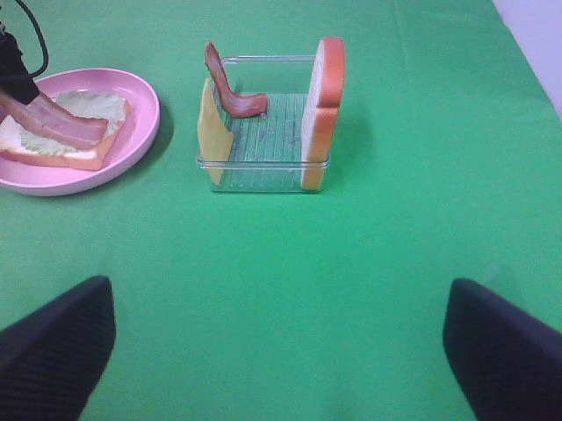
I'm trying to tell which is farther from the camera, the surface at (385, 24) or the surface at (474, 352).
the surface at (385, 24)
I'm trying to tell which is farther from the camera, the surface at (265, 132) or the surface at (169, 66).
the surface at (169, 66)
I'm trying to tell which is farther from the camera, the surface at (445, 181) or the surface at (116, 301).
the surface at (445, 181)
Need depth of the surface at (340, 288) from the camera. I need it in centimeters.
38.6 cm
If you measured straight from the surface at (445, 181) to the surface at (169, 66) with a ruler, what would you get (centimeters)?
40.4 cm
